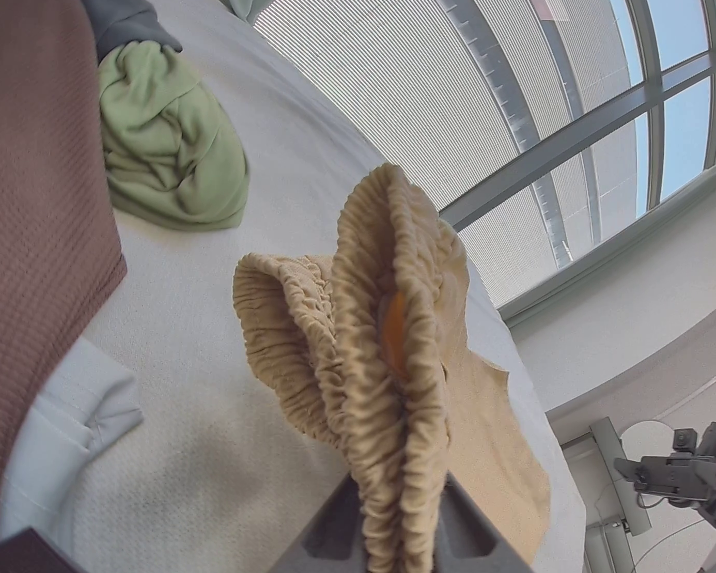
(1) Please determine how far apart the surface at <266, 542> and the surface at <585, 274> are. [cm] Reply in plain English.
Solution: Somewhere around 231cm.
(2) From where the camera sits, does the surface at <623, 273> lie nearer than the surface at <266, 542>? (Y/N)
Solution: N
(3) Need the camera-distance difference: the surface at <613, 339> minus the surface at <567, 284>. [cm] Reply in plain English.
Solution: Close to -31cm.
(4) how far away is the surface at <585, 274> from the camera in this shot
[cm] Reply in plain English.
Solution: Depth: 160cm.
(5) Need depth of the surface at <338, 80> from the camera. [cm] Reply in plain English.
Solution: Looks like 92cm.
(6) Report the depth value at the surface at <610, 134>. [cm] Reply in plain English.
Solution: Depth: 104cm.
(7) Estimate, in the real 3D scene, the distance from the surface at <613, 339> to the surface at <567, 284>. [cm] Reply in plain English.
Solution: Roughly 54cm.
